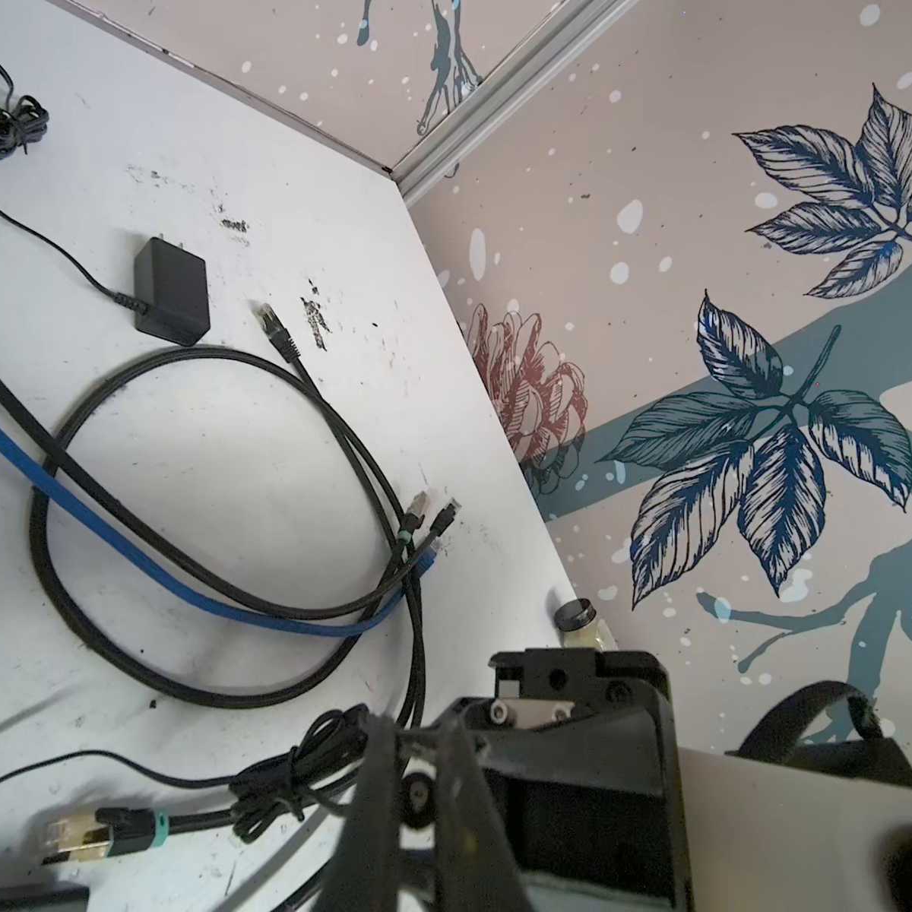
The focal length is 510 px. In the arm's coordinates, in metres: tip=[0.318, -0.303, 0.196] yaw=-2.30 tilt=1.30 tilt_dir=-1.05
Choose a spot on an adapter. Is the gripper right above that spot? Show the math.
Adapter: at (172, 292)
Where the gripper would land: (31, 826)
Error right in the picture ≈ -0.036 m (as if seen from straight overhead; perspective puts the point's pixel right of the landing spot)
Error up in the picture ≈ 0.234 m
Picture right, in the arm's axes = (cos(yaw), sin(yaw)) = (cos(-2.30), sin(-2.30)) = (-0.666, -0.746)
Picture up, in the arm's axes = (-sin(yaw), cos(yaw)) = (0.746, -0.666)
Move = error right · picture right + error up · picture up = -0.036 · (-0.666, -0.746) + 0.234 · (0.746, -0.666) = (0.199, -0.129) m
Goal = tip + move = (0.318, -0.303) + (0.199, -0.129) = (0.517, -0.432) m
Distance to move = √(0.199² + (-0.129)²) = 0.237 m
Lined up (within 0.02 m)? 0.237 ≥ 0.02, so no
